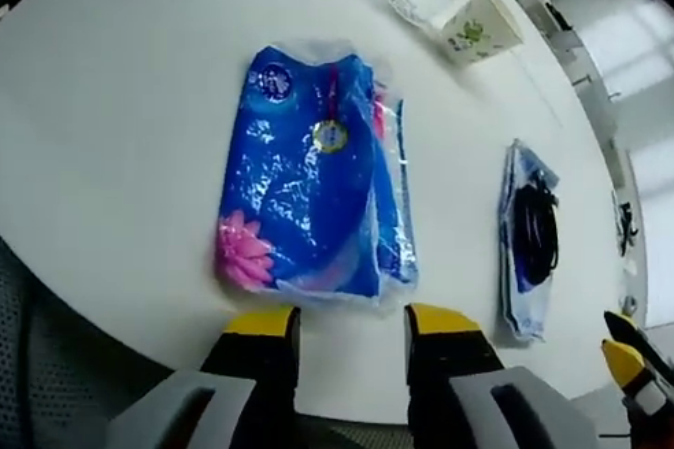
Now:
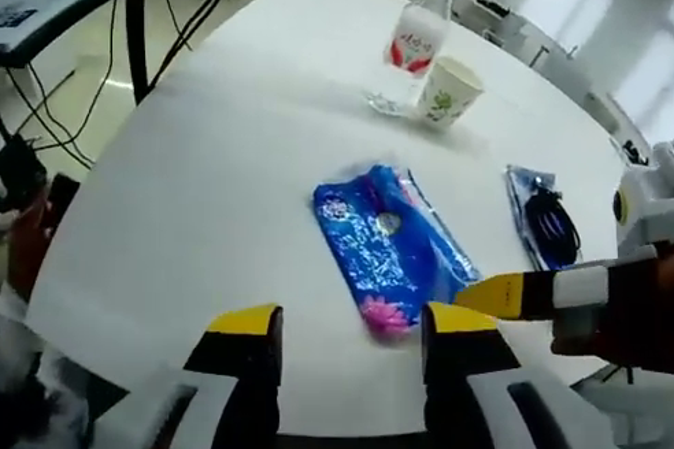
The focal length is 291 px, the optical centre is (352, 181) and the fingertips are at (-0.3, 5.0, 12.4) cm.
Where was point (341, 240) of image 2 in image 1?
[254, 123]
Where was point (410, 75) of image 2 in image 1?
out of view
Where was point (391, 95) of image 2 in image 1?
out of view
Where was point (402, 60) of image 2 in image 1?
out of view
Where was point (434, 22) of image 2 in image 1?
out of view
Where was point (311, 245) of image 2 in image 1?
[217, 114]
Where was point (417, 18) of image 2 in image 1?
out of view
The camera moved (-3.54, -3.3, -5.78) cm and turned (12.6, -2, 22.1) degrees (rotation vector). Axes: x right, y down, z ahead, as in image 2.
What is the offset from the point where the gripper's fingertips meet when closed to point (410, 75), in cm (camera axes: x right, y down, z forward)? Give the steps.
Same point in image 1: out of view, so can't triangulate
Depth ≈ 30.2 cm
Right of the camera ≈ 6.4 cm
Down from the camera ≈ -11.7 cm
Offset = (right, down, depth) - fingertips = (6.4, -11.7, 30.2) - (-0.3, 5.0, 12.4) = (6.7, -16.7, 17.8) cm
Would closing now pinch that exact spot? no
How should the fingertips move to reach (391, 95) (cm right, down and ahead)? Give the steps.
Same point in image 1: out of view, so can't triangulate
Depth ≈ 32.6 cm
Right of the camera ≈ 4.5 cm
Down from the camera ≈ -10.1 cm
Offset = (right, down, depth) - fingertips = (4.5, -10.1, 32.6) - (-0.3, 5.0, 12.4) = (4.8, -15.1, 20.2) cm
Would closing now pinch that exact spot? no
